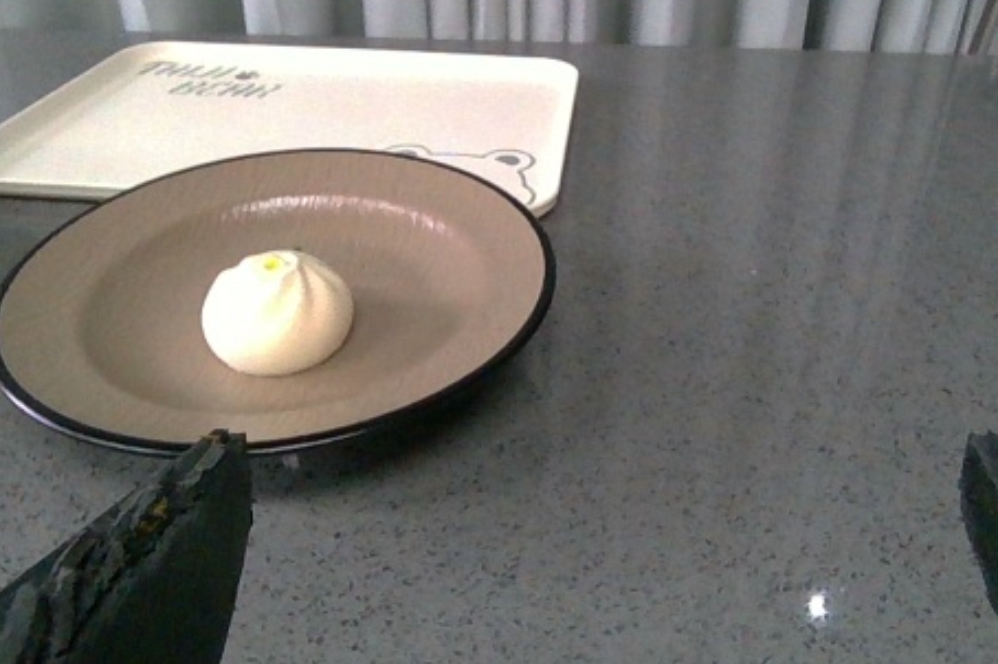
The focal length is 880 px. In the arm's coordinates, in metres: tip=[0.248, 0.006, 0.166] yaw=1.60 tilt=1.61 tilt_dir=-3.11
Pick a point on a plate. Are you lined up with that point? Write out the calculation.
Plate: at (93, 339)
Going straight down, the gripper lands: below the image
Gap right in the image ≈ -0.181 m
Gap up in the image ≈ 0.213 m
Image right, in the arm's axes = (cos(yaw), sin(yaw)) = (cos(1.60), sin(1.60)) = (-0.029, 1.000)
Image up, in the arm's axes = (-sin(yaw), cos(yaw)) = (-1.000, -0.029)
Move = gap right × image right + gap up × image up = -0.181 × (-0.029, 1.000) + 0.213 × (-1.000, -0.029) = (-0.208, -0.187) m
Goal = tip + move = (0.248, 0.006) + (-0.208, -0.187) = (0.040, -0.181) m
Distance to move = √((-0.208)² + (-0.187)²) = 0.280 m
Lined up (within 0.02 m)? 0.280 ≥ 0.02, so no
